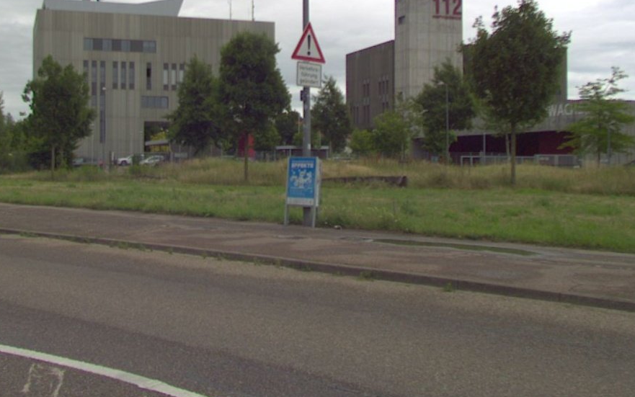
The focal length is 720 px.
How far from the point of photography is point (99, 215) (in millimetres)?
16053

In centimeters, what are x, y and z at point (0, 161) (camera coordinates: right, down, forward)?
(-2846, -308, 6117)

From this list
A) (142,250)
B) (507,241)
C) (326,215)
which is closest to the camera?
(142,250)

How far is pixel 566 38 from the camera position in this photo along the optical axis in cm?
2684

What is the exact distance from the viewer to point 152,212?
15865mm

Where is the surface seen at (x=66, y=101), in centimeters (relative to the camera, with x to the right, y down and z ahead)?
(-1393, -523, 3826)

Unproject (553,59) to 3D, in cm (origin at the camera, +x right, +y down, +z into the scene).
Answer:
(805, -474, 2635)

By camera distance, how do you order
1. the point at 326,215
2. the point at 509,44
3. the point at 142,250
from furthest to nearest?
1. the point at 509,44
2. the point at 326,215
3. the point at 142,250

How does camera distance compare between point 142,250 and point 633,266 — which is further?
point 142,250

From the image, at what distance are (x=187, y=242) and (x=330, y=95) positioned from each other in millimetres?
48296

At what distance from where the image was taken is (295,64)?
12.9m

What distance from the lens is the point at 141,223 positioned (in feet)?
46.9

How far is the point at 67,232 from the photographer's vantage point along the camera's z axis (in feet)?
41.3

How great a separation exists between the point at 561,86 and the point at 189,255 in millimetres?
19719

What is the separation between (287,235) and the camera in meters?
12.5

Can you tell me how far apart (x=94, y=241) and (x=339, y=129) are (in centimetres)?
4815

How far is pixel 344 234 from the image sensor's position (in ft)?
40.6

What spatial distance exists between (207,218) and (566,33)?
1740 cm

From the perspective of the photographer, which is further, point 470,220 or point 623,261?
point 470,220

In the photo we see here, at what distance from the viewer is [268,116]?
32.1 meters

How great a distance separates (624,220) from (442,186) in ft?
44.1

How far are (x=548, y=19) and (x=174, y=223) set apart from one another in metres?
17.6
